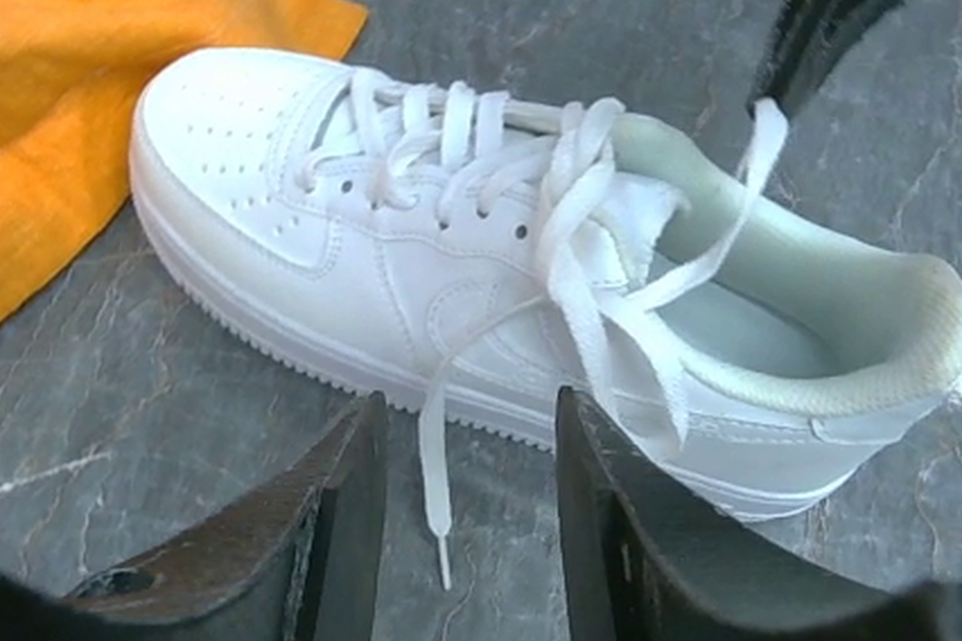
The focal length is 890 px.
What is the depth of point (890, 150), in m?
0.39
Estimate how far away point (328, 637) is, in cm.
8.8
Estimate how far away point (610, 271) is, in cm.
22.9
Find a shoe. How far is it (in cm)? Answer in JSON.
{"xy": [425, 242], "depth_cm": 26.2}
